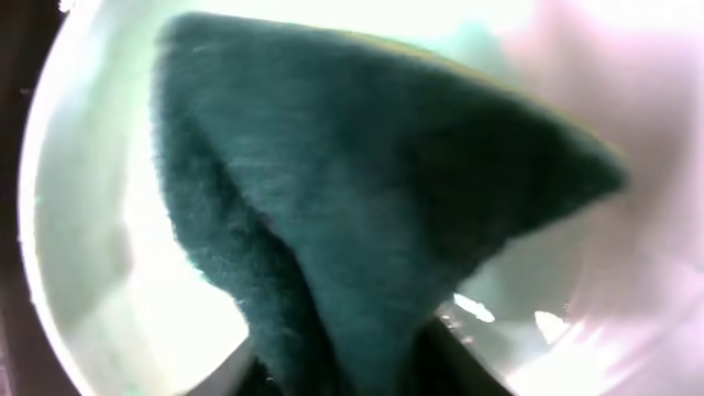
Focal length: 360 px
Q1. Between pixel (20, 201) and the green sponge @ (363, 198), what's the distance? Round it.
A1. 3in.

Q2. From the camera, how far is the green sponge @ (363, 198)? Round it.
A2. 3in.

Q3. How far is pixel (132, 147) from where the picture was taken? Round it.
A3. 3in.

Q4. Can you measure pixel (131, 299) to pixel (21, 81)? Round it.
A4. 2in.

